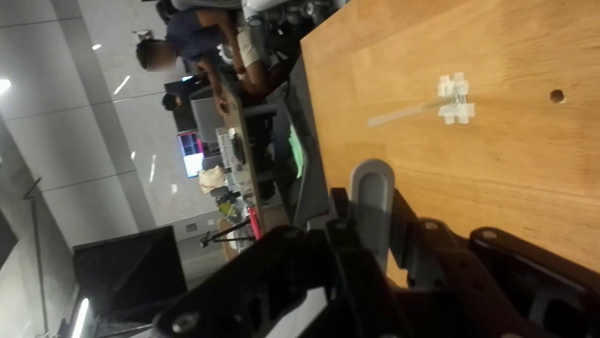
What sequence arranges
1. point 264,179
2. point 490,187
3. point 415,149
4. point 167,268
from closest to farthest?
point 490,187
point 415,149
point 167,268
point 264,179

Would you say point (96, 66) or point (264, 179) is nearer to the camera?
point (264, 179)

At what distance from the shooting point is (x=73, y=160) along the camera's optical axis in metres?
4.242

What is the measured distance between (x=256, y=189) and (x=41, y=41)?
133.38 inches

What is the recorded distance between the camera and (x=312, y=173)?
81.02 inches

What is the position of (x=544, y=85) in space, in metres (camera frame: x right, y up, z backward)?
(0.173, 0.061, -0.245)

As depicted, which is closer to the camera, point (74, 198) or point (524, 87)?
point (524, 87)

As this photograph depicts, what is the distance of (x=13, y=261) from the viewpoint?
3391 mm

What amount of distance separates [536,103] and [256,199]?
7.025ft

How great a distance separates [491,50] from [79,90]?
15.707 ft

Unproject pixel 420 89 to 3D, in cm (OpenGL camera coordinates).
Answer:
(13.0, 8.9, -37.8)

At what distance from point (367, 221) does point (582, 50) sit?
7.52 inches

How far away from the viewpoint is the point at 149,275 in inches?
48.80

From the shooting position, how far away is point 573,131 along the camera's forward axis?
235 millimetres

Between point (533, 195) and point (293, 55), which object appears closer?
point (533, 195)

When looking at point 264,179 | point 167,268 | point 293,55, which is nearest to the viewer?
point 167,268

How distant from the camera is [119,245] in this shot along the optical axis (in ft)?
4.135

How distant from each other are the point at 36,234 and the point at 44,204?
46.6 centimetres

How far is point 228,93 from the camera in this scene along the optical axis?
7.758 ft

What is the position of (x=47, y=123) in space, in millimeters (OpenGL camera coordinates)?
(-2963, 557, -4016)

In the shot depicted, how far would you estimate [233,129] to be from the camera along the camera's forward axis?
98.94 inches

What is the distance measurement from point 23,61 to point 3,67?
0.198 metres

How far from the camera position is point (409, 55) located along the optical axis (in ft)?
1.252
